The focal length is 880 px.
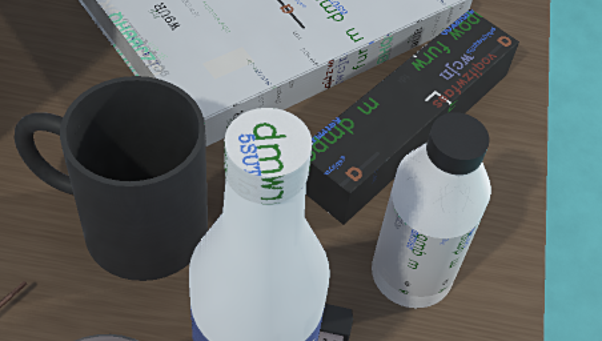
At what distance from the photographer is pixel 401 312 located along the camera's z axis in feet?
1.734

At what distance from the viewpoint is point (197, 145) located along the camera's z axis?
467 mm

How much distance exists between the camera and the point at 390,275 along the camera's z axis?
51.3cm

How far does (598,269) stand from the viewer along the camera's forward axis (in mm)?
1322

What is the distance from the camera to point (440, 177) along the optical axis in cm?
44.1

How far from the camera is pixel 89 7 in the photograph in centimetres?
64.8

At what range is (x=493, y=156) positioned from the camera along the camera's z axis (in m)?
0.603

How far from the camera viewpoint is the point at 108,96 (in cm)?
49.4

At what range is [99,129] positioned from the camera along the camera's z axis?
0.510m

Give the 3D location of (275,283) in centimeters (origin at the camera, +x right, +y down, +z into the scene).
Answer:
(-1.0, 4.4, 35.0)
